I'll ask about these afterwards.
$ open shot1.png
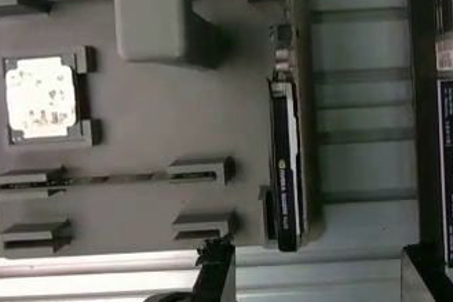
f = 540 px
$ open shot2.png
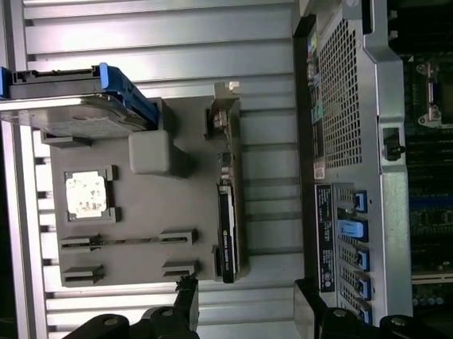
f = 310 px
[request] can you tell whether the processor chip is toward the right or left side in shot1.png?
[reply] left
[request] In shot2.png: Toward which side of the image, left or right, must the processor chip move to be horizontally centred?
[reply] right
